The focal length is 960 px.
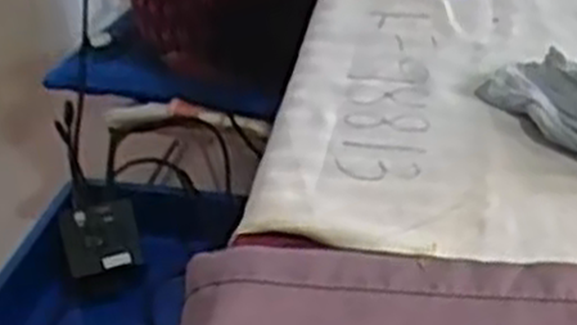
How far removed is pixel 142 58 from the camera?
3.880 ft

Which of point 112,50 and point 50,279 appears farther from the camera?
point 112,50

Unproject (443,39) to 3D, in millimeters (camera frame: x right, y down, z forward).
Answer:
(126, -100, 774)

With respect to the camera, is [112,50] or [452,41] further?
[112,50]

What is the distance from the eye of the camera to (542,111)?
655mm

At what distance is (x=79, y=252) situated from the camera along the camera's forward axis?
3.301ft

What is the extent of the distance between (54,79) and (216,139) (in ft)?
0.716

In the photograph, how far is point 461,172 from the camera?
2.040 ft

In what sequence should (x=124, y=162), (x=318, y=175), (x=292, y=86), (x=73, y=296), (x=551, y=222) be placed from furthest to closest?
(x=124, y=162)
(x=73, y=296)
(x=292, y=86)
(x=318, y=175)
(x=551, y=222)

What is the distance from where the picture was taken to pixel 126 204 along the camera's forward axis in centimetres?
102.5

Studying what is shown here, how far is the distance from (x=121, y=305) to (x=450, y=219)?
0.488 metres

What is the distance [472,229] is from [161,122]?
2.032 feet

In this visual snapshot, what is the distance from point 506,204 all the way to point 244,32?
1.960ft

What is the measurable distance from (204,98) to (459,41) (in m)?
0.486

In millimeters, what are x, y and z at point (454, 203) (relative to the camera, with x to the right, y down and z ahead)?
(105, 26, 601)

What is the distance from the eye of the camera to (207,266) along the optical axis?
1.845 feet

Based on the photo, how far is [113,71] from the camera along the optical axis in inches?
47.20

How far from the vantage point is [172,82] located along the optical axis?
1192mm

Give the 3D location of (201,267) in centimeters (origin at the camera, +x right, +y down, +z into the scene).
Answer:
(-5.0, 6.1, 56.2)

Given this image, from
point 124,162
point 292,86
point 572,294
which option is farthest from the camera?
point 124,162

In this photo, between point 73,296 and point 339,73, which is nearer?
point 339,73

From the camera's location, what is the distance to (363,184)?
24.68 inches

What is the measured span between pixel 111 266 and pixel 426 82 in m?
0.428
